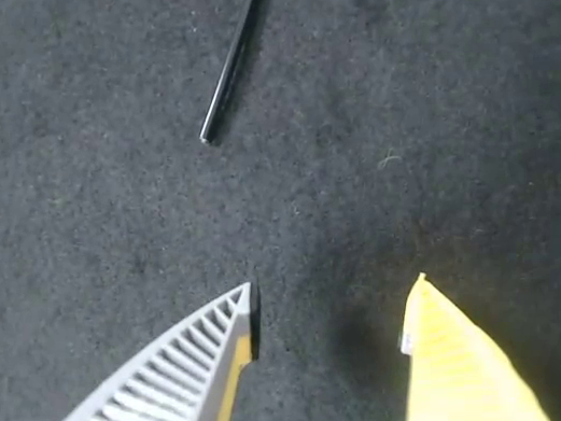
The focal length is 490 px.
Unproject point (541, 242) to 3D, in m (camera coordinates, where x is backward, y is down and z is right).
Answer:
(-0.129, 0.009, 0.069)

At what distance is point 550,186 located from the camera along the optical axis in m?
0.13

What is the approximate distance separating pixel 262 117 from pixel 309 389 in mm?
84

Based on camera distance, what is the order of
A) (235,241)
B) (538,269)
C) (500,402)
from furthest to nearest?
(235,241), (538,269), (500,402)

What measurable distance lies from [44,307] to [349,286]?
0.347 feet

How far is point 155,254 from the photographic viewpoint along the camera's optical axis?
0.16m

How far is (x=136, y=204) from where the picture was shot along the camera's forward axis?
165 millimetres

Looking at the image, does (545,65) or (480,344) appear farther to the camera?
(545,65)

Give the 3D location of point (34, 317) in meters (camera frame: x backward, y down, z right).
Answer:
(-0.170, 0.037, -0.085)

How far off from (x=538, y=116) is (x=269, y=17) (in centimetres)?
8.7

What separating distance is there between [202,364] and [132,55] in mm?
122

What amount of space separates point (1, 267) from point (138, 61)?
0.09m

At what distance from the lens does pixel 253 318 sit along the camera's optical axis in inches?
4.50

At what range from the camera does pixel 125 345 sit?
0.16 m

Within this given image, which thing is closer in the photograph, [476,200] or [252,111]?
[476,200]

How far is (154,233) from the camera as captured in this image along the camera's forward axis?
16.2 centimetres

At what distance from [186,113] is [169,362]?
0.307ft

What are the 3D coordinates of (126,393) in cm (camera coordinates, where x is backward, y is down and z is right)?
(-8.7, 3.3, -2.7)

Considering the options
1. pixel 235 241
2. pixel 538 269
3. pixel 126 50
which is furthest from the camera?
pixel 126 50

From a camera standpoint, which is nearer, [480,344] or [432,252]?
[480,344]

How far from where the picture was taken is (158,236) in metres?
0.16

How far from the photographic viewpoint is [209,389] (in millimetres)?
89

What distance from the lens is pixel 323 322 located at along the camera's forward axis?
14.2 centimetres
